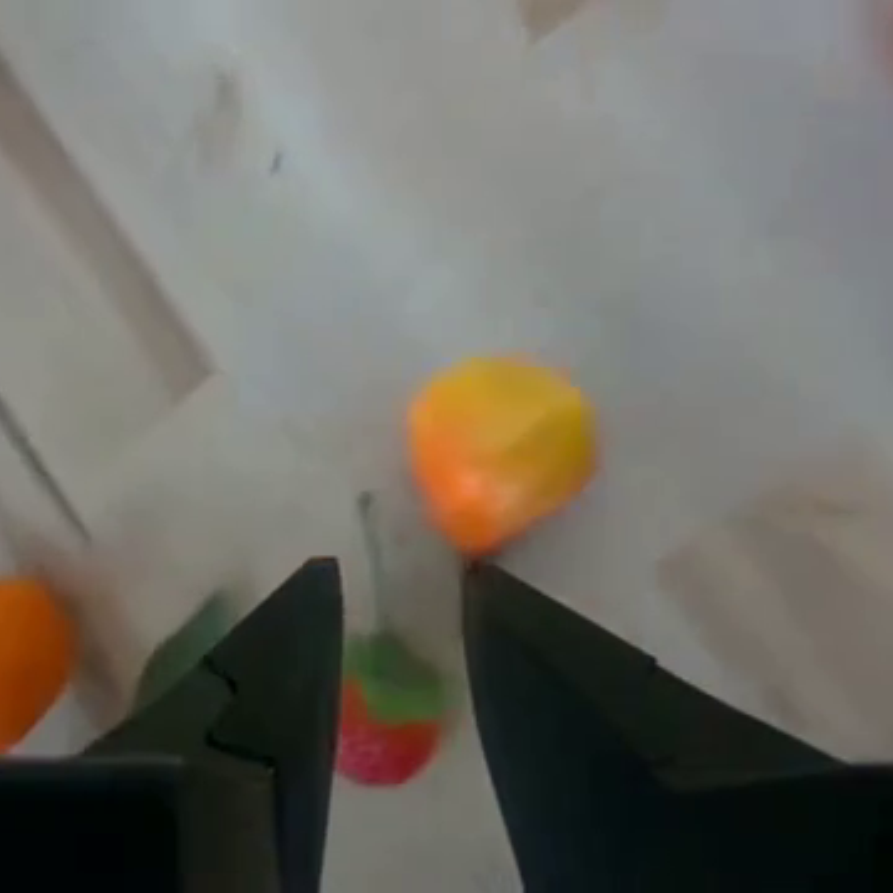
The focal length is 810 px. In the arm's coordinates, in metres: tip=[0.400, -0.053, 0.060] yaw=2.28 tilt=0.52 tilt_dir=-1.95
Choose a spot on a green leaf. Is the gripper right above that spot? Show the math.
Green leaf: at (398, 678)
Going straight down, the gripper lands at: (444, 578)
Gap right in the picture ≈ -0.008 m
Gap up in the picture ≈ -0.018 m
Picture right, in the arm's axes = (cos(yaw), sin(yaw)) = (cos(2.28), sin(2.28)) = (-0.651, 0.759)
Picture up, in the arm's axes = (-sin(yaw), cos(yaw)) = (-0.759, -0.651)
Move = gap right × picture right + gap up × picture up = -0.008 × (-0.651, 0.759) + (-0.018) × (-0.759, -0.651) = (0.019, 0.006) m
Target = tip + move = (0.400, -0.053) + (0.019, 0.006) = (0.419, -0.047) m
Length of the move = √(0.019² + 0.006²) = 0.01992 m
Lined up (within 0.02 m)? 0.01992 < 0.02, so yes
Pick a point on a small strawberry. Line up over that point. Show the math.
Small strawberry: at (385, 752)
Going straight down, the gripper lands at: (444, 578)
Gap right in the picture ≈ -0.008 m
Gap up in the picture ≈ -0.030 m
Picture right, in the arm's axes = (cos(yaw), sin(yaw)) = (cos(2.28), sin(2.28)) = (-0.651, 0.759)
Picture up, in the arm's axes = (-sin(yaw), cos(yaw)) = (-0.759, -0.651)
Move = gap right × picture right + gap up × picture up = -0.008 × (-0.651, 0.759) + (-0.030) × (-0.759, -0.651) = (0.028, 0.013) m
Target = tip + move = (0.400, -0.053) + (0.028, 0.013) = (0.428, -0.040) m
Length of the move = √(0.028² + 0.013²) = 0.031 m
Lined up before moving (within 0.02 m)? 0.031 ≥ 0.02, so no
